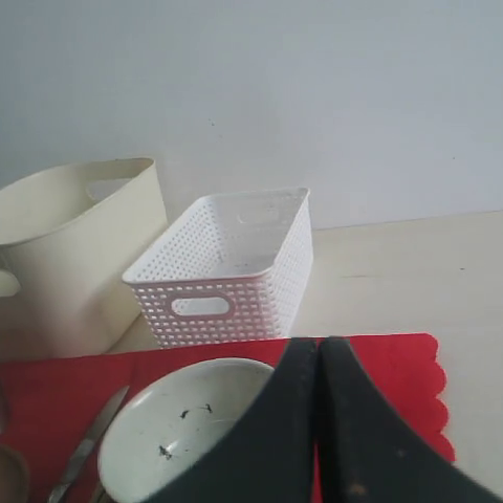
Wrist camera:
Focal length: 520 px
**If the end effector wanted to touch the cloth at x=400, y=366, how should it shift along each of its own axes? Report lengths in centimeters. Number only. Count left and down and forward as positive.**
-7.2, +17.8, +25.7

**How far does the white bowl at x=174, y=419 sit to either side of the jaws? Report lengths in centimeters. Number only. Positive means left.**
+10.6

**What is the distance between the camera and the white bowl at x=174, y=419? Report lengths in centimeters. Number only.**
39.6

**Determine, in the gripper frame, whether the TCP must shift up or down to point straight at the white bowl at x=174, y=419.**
down

